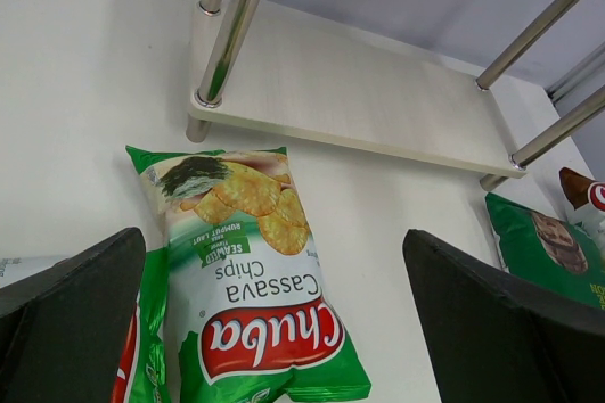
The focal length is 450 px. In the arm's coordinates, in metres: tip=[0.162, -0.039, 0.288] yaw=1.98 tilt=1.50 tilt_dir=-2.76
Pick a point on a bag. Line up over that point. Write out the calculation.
Bag: pixel (260, 332)
Going straight down, the gripper lands at: (162, 384)
Error right in the picture ≈ 0.067 m
Error up in the picture ≈ 0.039 m
Picture right, in the arm's axes = (cos(yaw), sin(yaw)) = (cos(1.98), sin(1.98)) = (-0.398, 0.917)
Picture up, in the arm's axes = (-sin(yaw), cos(yaw)) = (-0.917, -0.398)
Move = error right * picture right + error up * picture up = 0.067 * (-0.398, 0.917) + 0.039 * (-0.917, -0.398) = (-0.062, 0.046) m
New position = tip + move = (0.162, -0.039) + (-0.062, 0.046) = (0.100, 0.007) m
Distance to move = sqrt((-0.062)^2 + 0.046^2) = 0.077 m
Lined up before moving (within 0.02 m)? 0.077 >= 0.02, so no
